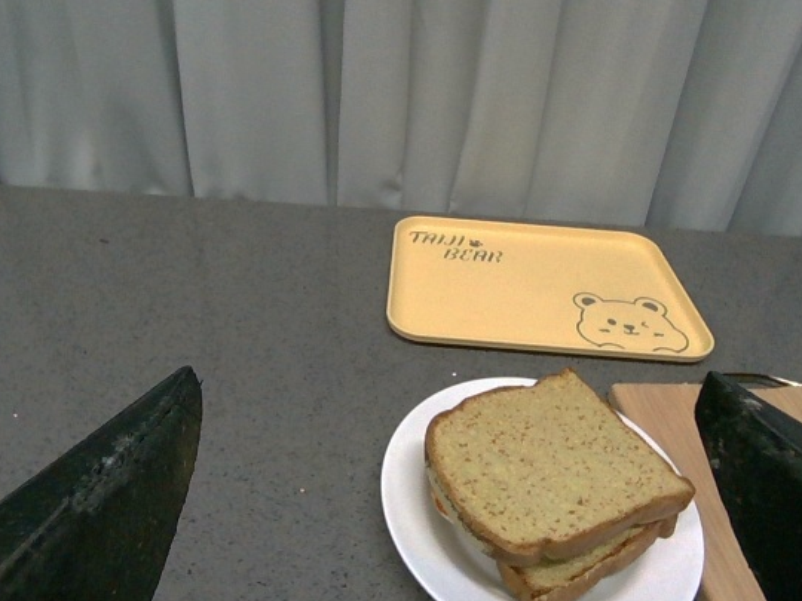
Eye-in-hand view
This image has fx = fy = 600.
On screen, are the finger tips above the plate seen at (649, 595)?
Yes.
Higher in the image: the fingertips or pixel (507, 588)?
The fingertips.
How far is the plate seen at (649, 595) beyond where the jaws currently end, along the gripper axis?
~12.0 cm.
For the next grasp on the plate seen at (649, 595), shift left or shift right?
Right.
